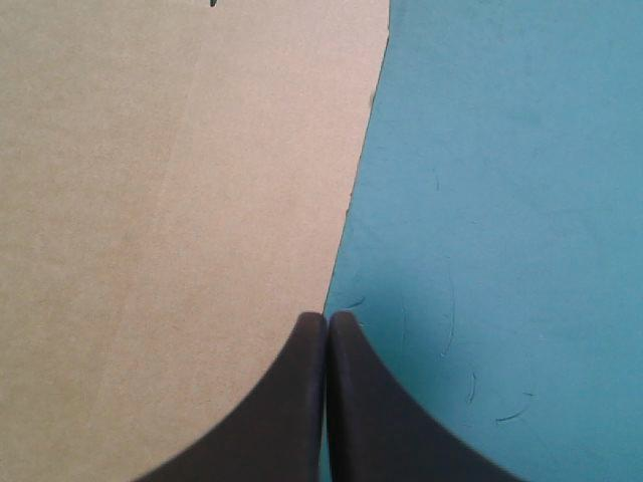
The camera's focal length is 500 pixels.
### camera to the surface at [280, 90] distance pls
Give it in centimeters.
approx. 27.1 centimeters

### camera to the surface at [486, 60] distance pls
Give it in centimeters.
approx. 26.1 centimeters

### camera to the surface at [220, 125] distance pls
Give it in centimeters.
approx. 27.1 centimeters

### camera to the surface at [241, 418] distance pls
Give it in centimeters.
approx. 7.4 centimeters

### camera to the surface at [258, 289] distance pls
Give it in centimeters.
approx. 25.3 centimeters

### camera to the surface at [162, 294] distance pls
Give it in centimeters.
approx. 25.8 centimeters

